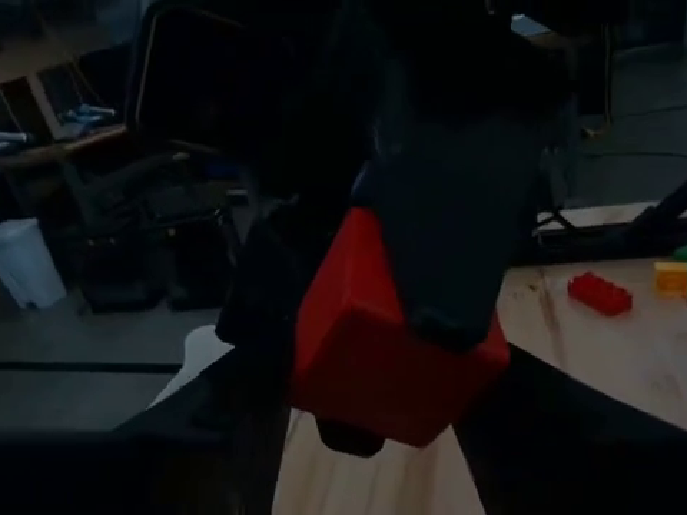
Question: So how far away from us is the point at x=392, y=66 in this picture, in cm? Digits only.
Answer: 10.3

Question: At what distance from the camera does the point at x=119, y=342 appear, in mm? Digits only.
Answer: 2600

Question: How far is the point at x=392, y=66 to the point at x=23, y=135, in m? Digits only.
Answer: 4.216

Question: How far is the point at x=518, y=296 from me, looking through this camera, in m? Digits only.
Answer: 0.600

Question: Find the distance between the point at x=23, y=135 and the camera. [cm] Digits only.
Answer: 342.5

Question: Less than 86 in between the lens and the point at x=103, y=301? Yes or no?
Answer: No

